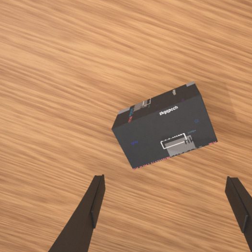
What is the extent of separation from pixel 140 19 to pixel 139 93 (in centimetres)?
8.1

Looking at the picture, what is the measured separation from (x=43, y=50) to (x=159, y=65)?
0.442ft

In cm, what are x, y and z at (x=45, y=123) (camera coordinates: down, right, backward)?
(-0.3, -10.6, -31.9)

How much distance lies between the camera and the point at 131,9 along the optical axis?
0.819 feet

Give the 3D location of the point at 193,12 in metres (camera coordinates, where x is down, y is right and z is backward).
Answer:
(-0.116, 0.069, -0.243)

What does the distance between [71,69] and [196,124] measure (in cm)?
15.7

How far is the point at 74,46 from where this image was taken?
273 mm

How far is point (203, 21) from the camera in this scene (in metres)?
0.245

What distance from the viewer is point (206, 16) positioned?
24.3 cm

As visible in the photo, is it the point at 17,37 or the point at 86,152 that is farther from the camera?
the point at 86,152

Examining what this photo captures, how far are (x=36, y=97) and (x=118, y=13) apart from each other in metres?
0.144

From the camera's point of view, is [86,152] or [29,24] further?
[86,152]

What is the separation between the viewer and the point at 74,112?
307 mm

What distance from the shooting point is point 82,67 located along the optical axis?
0.282 meters

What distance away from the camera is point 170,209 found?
35.3 cm

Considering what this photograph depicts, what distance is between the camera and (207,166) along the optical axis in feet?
1.034
